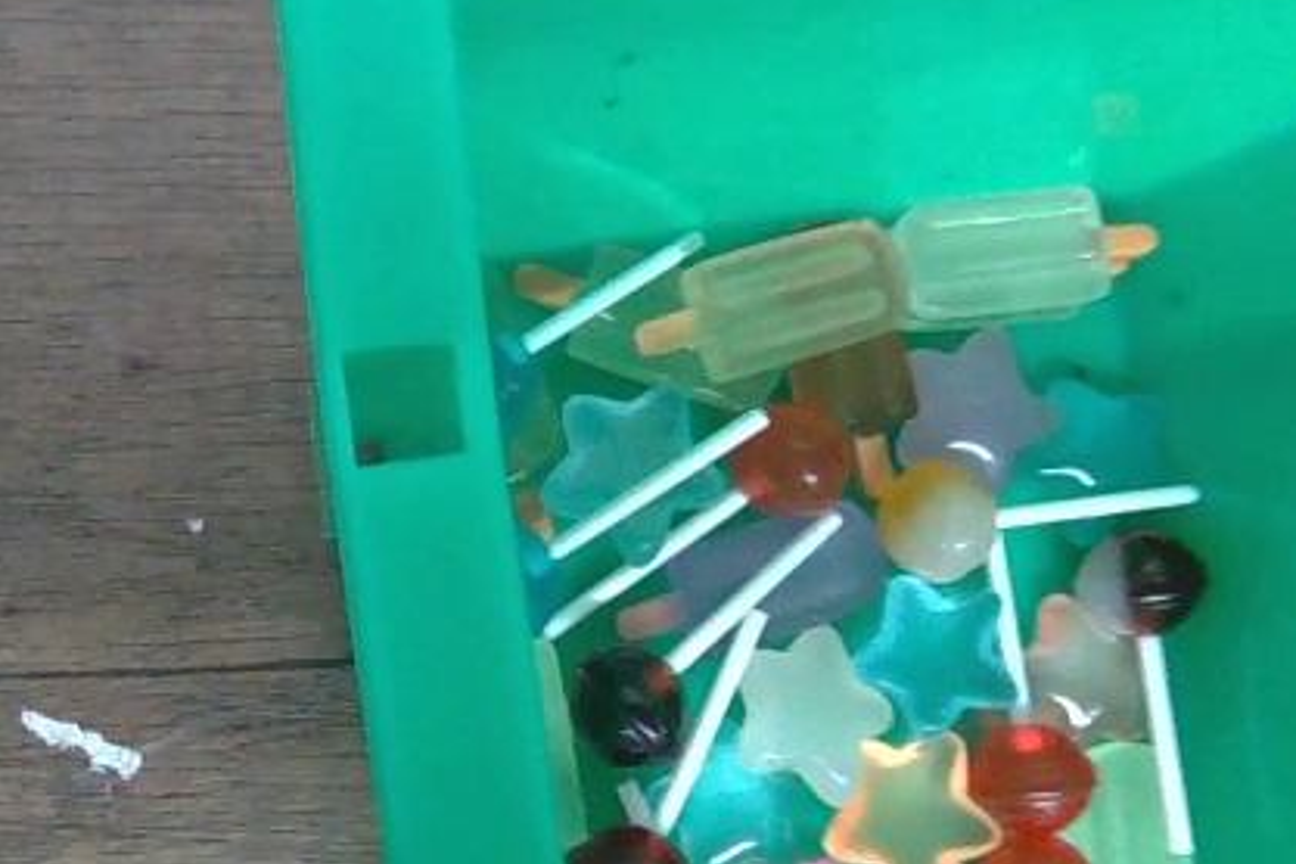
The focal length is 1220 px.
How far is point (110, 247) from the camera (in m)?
0.145
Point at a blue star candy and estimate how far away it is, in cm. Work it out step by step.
Position in the image: (933, 657)
Opposite edges: (915, 575), (947, 730)
Apparent span = sqrt((947 - 915)^2 + (730 - 575)^2) = 158 px
True span: about 2.0 cm
Distance from the camera = focal length * true span / apparent span = 1220 * 2.0 / 158 = 15.4 cm
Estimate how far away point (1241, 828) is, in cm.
15.2
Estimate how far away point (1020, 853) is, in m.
0.151
